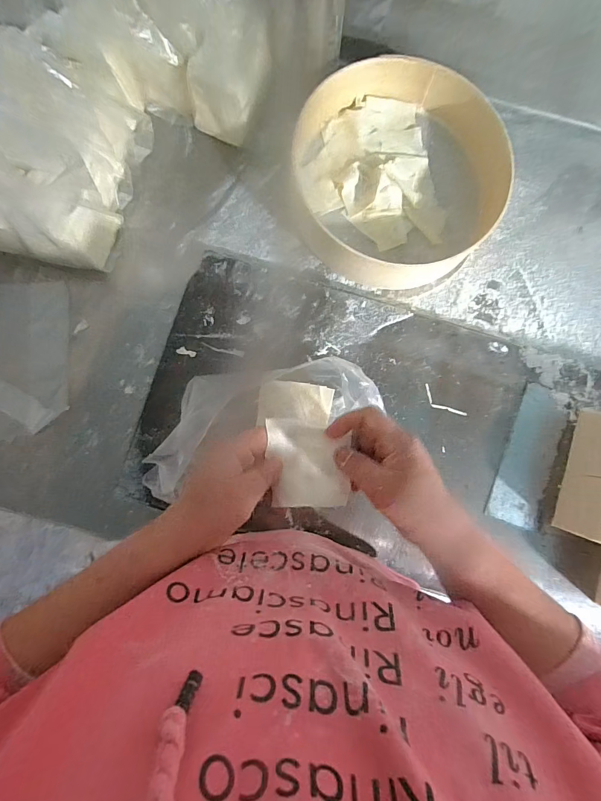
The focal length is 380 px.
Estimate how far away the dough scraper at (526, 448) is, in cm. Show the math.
Edge pixels: (547, 388), (509, 524)
Actual span ~ 19.7 cm
Span in the image = sqrt((547 - 509)**2 + (524 - 388)**2) = 141 px
Distance = focal length * actual span / span in the image = 380 * 19.7 / 141 = 53.1 cm
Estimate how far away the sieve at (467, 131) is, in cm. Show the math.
Edge pixels: (402, 55), (402, 290)
Actual span ~ 33.7 cm
Span in the image = 290 - 55 = 235 px
Distance = focal length * actual span / span in the image = 380 * 33.7 / 235 = 54.5 cm
